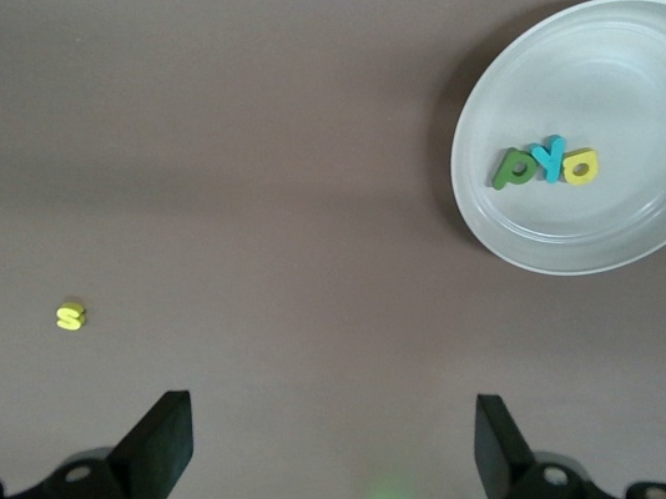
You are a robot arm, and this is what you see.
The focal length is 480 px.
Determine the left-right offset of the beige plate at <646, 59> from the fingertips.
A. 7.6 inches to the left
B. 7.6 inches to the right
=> B
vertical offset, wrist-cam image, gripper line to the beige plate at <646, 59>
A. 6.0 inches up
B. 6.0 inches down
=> A
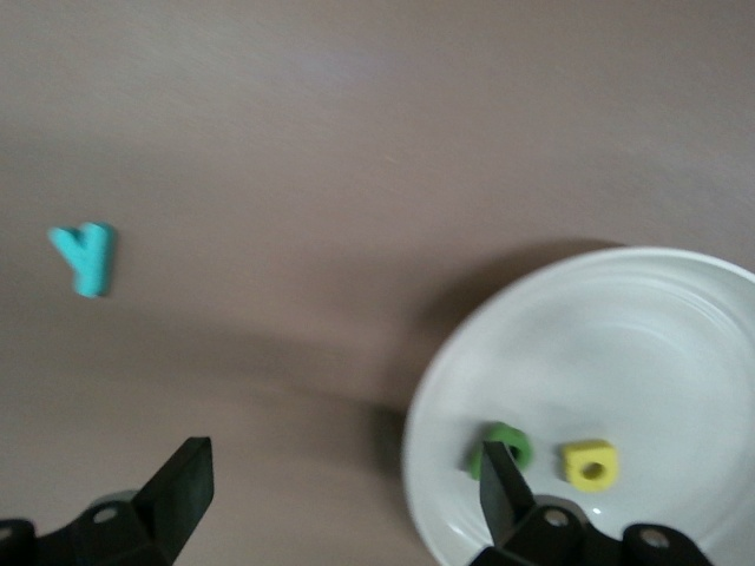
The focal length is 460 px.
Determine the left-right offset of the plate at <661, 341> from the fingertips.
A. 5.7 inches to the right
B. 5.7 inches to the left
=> A
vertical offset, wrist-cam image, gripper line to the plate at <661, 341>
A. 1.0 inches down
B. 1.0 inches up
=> B
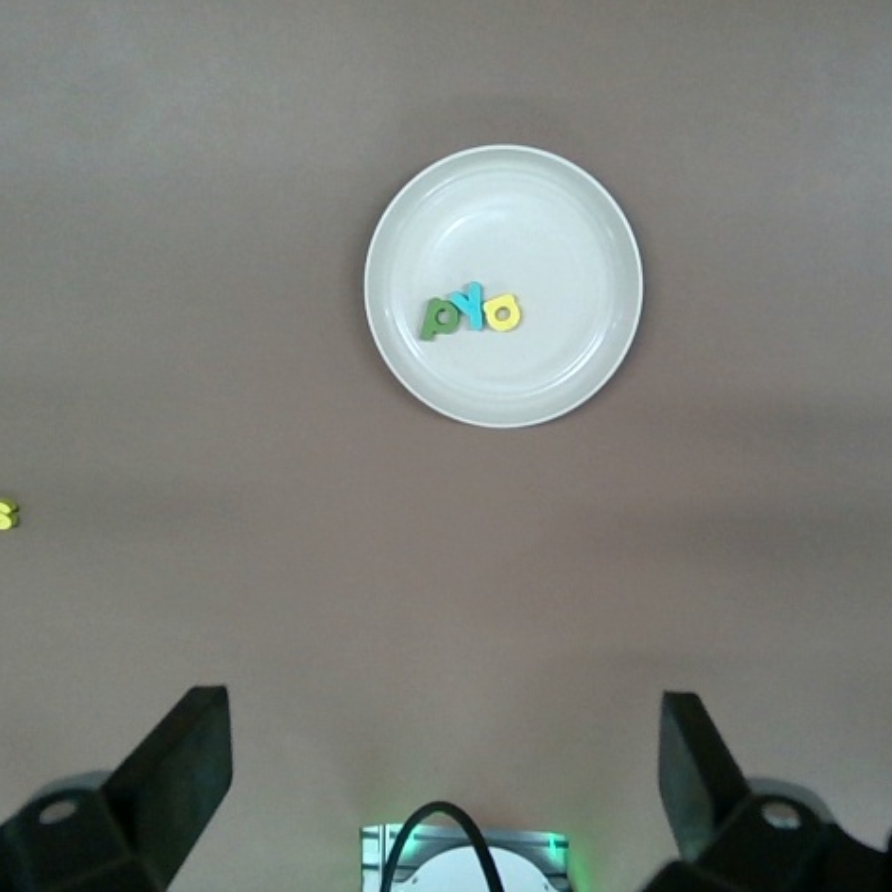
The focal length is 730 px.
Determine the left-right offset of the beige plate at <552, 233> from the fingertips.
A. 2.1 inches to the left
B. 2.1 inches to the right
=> B
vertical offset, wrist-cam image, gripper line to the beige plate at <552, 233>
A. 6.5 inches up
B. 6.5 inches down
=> A
